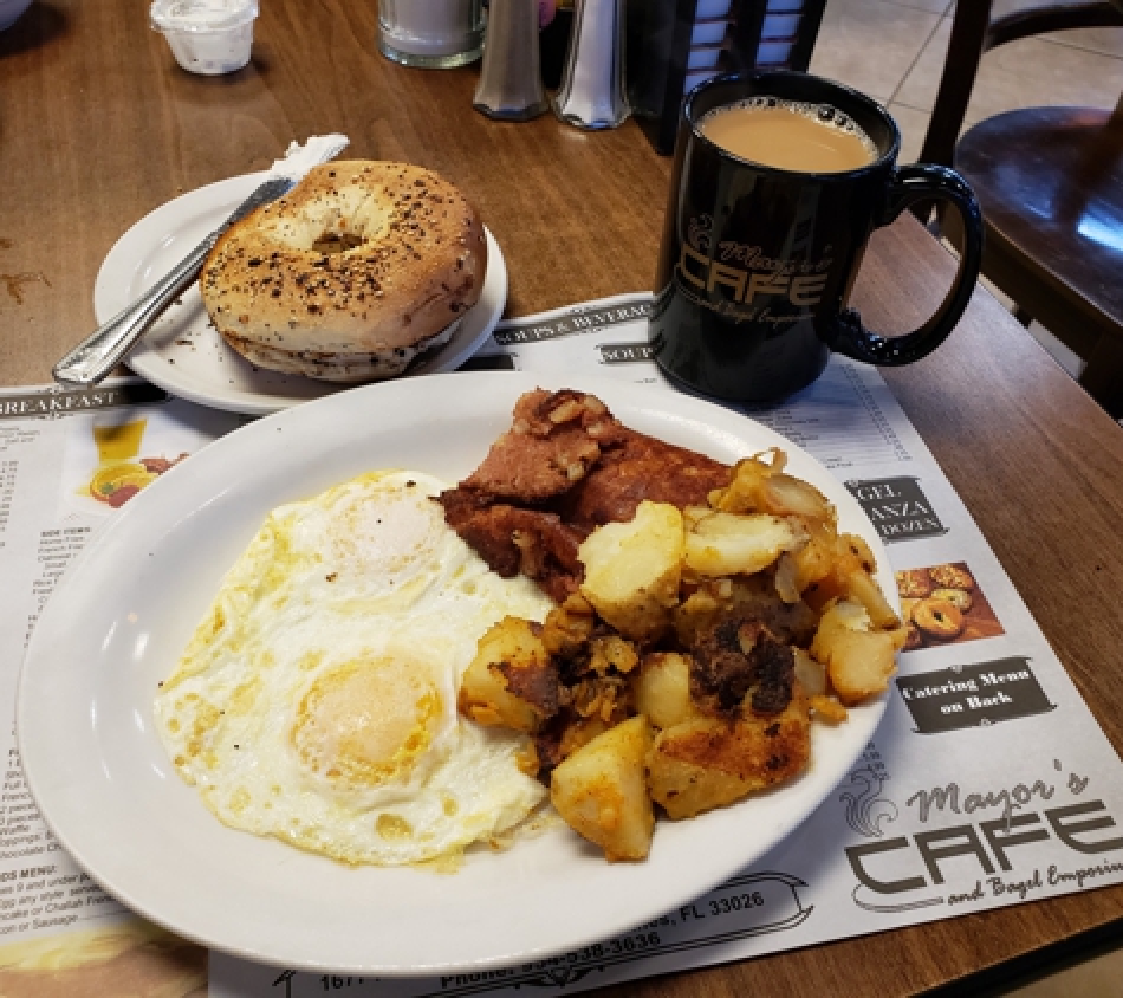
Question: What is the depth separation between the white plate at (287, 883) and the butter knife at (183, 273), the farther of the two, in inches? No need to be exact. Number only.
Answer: 6

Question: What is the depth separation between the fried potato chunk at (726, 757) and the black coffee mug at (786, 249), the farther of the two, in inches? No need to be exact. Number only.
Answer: 4

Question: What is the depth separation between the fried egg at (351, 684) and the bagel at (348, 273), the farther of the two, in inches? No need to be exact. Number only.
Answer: 3

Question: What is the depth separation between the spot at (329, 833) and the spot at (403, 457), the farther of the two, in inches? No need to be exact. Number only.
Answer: 4

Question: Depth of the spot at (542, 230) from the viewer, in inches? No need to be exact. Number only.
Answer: 25

